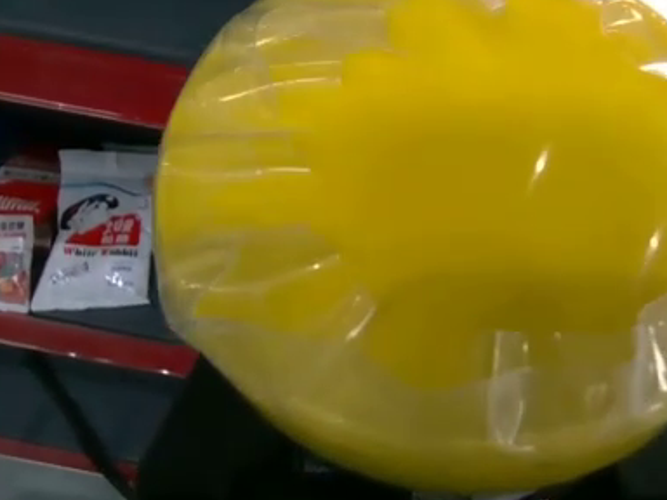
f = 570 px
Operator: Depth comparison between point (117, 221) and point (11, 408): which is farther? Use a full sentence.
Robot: Of point (117, 221) and point (11, 408), the one with the larger depth is point (11, 408).
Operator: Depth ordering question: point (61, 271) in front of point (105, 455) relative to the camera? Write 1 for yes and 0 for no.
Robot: 1
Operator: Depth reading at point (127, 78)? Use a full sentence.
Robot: In camera coordinates, point (127, 78) has a depth of 34.8 cm.
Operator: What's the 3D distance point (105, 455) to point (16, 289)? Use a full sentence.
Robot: Going straight from point (105, 455) to point (16, 289) covers 42.2 cm.
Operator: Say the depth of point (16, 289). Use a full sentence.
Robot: Point (16, 289) is at a depth of 70.8 cm.
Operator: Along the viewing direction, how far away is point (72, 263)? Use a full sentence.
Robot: Measured from the camera, point (72, 263) is 71.3 cm away.
